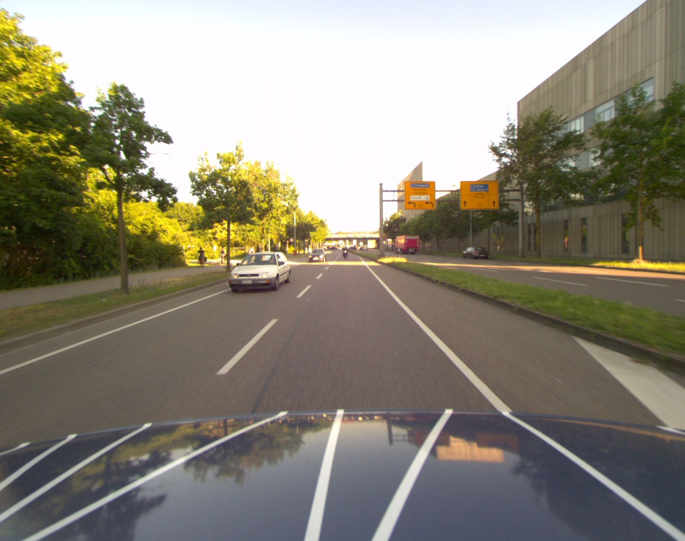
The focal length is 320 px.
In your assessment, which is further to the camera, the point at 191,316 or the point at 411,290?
the point at 411,290

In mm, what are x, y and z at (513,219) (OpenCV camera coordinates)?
(19990, -6055, 37245)

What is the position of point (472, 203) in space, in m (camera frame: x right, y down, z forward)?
(13.41, -6.96, 32.74)

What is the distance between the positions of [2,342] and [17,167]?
41.4ft

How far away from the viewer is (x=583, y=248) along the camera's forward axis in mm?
34017

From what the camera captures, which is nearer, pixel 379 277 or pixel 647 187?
pixel 379 277

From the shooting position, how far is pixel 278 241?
7153 centimetres

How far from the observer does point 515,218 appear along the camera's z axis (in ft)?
131

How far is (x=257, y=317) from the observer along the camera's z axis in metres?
7.87

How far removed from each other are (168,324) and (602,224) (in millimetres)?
38449

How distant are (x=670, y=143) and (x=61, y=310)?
94.5ft

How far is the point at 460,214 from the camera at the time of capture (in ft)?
158

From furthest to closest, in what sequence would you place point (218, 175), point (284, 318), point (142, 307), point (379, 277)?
point (218, 175) > point (379, 277) > point (142, 307) > point (284, 318)

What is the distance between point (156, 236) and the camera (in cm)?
2807

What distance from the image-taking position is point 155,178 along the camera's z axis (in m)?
10.8

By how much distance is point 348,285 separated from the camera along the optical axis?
13687 millimetres

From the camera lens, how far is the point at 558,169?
26.8 m

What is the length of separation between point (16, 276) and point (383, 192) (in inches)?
1110

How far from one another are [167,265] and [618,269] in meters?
33.5

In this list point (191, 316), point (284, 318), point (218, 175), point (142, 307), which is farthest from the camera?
point (218, 175)

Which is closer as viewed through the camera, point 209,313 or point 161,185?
point 209,313

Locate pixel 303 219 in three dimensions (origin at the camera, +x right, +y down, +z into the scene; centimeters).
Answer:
(-707, -931, 5743)

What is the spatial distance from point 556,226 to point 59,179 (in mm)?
44733
